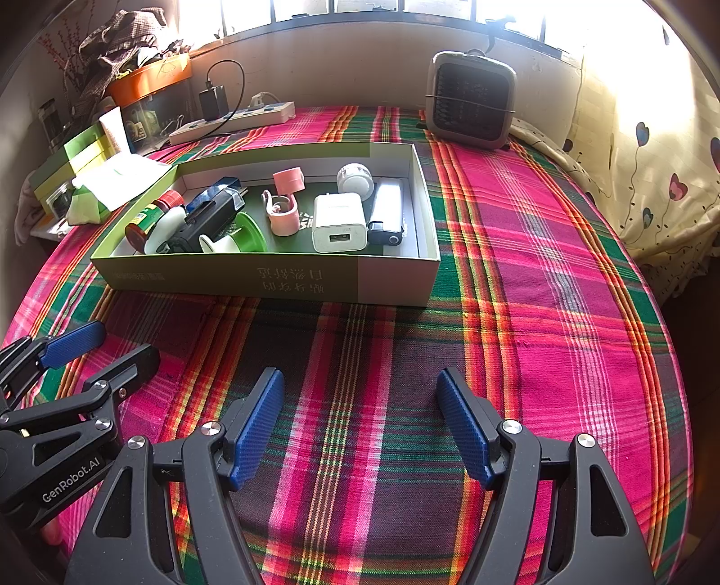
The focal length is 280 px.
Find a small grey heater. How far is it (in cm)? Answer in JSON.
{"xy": [471, 88], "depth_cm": 24.9}
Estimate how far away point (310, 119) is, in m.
0.389
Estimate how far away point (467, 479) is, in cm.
9.3
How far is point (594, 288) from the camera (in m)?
0.155
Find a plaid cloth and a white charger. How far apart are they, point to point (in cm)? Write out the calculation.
Plaid cloth: at (541, 307), depth: about 14.6 cm
White charger: at (338, 218), depth: about 16.1 cm
Offset in the image plane: about 13.7 cm
Depth offset = 16.1 - 14.6 = 1.5 cm
Total distance = sqrt(offset in the image plane^2 + depth offset^2) = sqrt(13.7^2 + 1.5^2) = 13.8 cm
